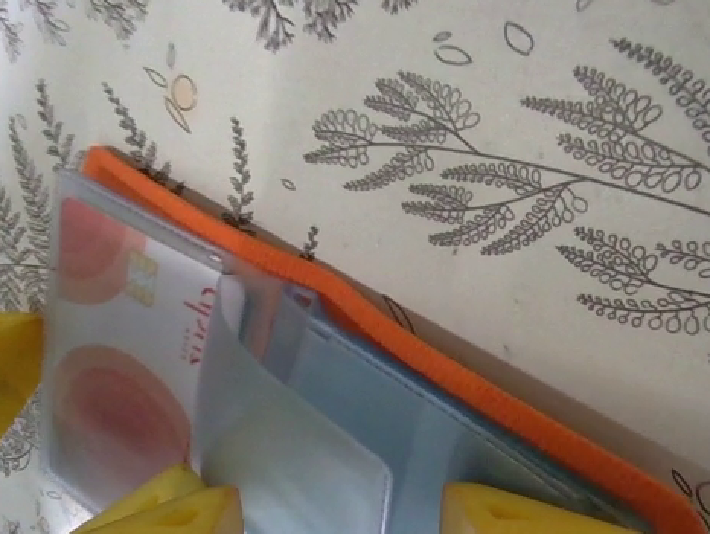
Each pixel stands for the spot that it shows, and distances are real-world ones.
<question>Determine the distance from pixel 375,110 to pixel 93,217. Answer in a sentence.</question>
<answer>The 3D distance between pixel 375,110 and pixel 93,217 comes to 7.5 centimetres.</answer>
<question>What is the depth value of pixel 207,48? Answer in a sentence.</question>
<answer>Pixel 207,48 is at a depth of 12.1 centimetres.</answer>
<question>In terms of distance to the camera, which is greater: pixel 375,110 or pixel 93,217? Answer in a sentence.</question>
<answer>Ranking pixel 375,110 and pixel 93,217 by depth, the farther comes out as pixel 93,217.</answer>
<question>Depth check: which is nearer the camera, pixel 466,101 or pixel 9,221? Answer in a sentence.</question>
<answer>Weighing pixel 466,101 against pixel 9,221 for camera distance, the nearer is pixel 466,101.</answer>
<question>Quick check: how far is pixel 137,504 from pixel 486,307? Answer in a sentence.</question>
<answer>Measured in 3D, the distance from pixel 137,504 to pixel 486,307 is 7.5 centimetres.</answer>
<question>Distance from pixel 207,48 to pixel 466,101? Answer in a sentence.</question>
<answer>A string stretched from pixel 466,101 to pixel 207,48 would measure 5.8 centimetres.</answer>
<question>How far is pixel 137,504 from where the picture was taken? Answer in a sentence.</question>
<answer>The estimated depth of pixel 137,504 from the camera is 11.0 centimetres.</answer>
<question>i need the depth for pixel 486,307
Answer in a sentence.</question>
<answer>The range from the camera to pixel 486,307 is 9.8 centimetres.</answer>
